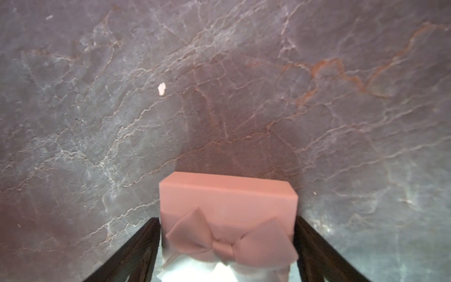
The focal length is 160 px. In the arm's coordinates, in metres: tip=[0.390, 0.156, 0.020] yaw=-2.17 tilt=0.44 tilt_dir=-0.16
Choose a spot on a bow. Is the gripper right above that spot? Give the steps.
Bow: at (273, 255)
Spot straight below the gripper: (223, 228)
Gap right in the image ≈ 0.027 m
Gap up in the image ≈ 0.001 m
Image right, in the arm's axes = (cos(yaw), sin(yaw)) = (cos(-2.17), sin(-2.17)) = (-0.564, -0.826)
Image up, in the arm's axes = (-sin(yaw), cos(yaw)) = (0.826, -0.564)
Move = gap right × image right + gap up × image up = 0.027 × (-0.564, -0.826) + 0.001 × (0.826, -0.564) = (-0.014, -0.023) m
New position = tip + move = (0.390, 0.156) + (-0.014, -0.023) = (0.376, 0.133) m
Distance to move = √((-0.014)² + (-0.023)²) = 0.027 m
Lined up (within 0.02 m)? 0.027 ≥ 0.02, so no
